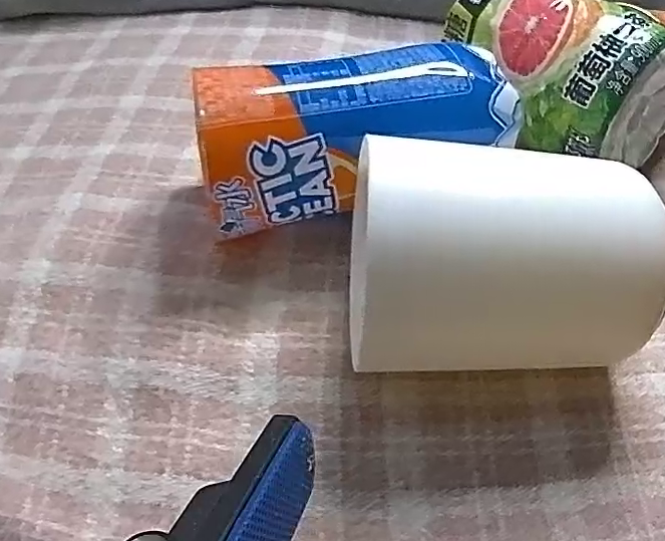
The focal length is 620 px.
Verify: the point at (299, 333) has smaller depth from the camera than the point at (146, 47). yes
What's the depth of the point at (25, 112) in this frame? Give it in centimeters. The camera is 29.0 centimeters from the point at (25, 112).
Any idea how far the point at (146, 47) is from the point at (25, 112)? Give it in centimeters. 8.0 centimeters or so.
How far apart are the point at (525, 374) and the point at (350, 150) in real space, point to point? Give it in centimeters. I get 9.6 centimeters.
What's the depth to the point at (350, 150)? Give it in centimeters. Around 20.5 centimeters.
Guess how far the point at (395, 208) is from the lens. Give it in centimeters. 15.3 centimeters or so.
